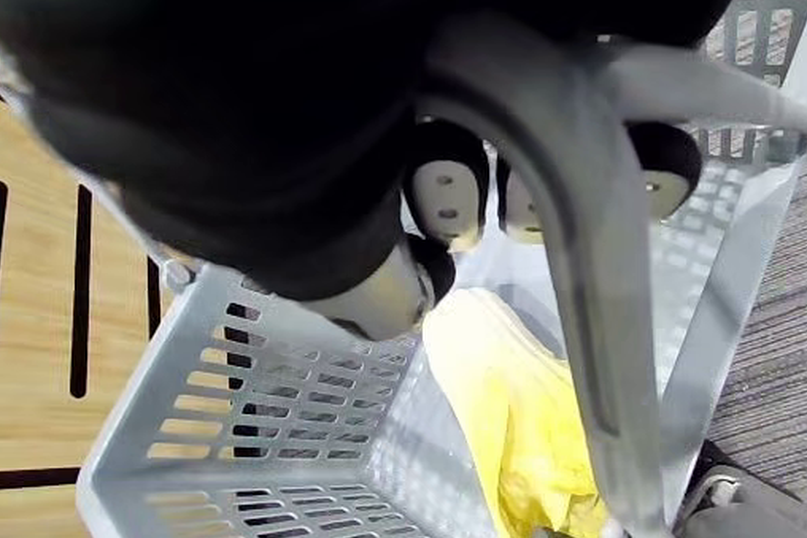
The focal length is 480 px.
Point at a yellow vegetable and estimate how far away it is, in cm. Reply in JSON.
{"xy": [510, 394], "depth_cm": 30.3}
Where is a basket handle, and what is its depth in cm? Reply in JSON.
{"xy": [504, 84], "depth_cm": 6.3}
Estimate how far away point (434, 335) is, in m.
0.337
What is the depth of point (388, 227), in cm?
8.1
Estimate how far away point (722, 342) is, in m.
0.159
